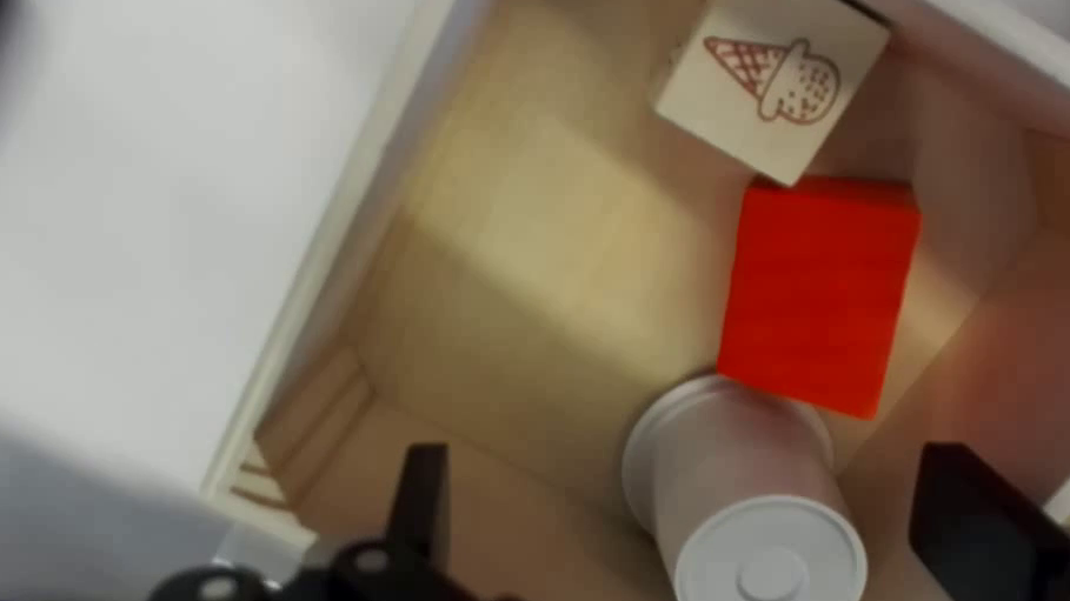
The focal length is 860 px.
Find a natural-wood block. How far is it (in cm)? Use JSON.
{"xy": [773, 68], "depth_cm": 15.3}
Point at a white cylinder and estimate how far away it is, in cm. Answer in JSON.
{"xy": [768, 574], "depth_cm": 17.4}
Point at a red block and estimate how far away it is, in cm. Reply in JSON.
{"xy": [821, 292], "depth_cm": 17.8}
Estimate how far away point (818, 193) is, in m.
0.174
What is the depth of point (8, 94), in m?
0.199
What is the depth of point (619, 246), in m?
0.199
